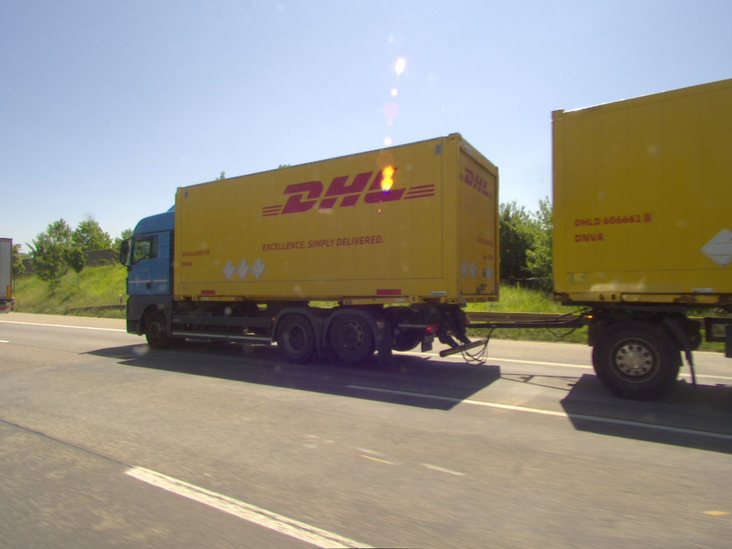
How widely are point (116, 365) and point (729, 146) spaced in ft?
35.0

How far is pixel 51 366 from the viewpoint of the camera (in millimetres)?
8877

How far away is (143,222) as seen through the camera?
40.3 ft

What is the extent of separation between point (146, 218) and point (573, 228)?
10697 millimetres

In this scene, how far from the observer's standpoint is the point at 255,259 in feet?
32.3

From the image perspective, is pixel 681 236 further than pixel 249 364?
No

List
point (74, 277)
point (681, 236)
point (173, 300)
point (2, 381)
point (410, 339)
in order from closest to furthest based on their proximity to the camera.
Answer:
point (681, 236) → point (2, 381) → point (410, 339) → point (173, 300) → point (74, 277)

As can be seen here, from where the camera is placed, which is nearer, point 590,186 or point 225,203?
point 590,186

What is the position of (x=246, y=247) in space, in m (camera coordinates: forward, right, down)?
(9.96, -2.64, -0.58)

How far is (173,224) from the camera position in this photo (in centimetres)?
1155

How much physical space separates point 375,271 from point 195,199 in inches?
213

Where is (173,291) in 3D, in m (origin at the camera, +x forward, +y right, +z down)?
(11.39, -4.89, 0.42)

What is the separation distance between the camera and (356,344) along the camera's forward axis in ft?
27.7

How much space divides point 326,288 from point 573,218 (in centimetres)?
454

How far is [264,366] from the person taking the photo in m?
8.91

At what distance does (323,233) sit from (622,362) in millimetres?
5517

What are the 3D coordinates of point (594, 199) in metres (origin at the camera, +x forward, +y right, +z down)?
(6.37, 3.22, -1.02)

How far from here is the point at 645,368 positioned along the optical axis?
237 inches

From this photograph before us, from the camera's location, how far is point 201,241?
35.4ft

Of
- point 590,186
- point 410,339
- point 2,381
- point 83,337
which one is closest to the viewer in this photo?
point 590,186

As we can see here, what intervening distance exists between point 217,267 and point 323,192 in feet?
11.1

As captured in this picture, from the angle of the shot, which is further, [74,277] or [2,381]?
[74,277]

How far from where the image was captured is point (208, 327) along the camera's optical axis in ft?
36.1
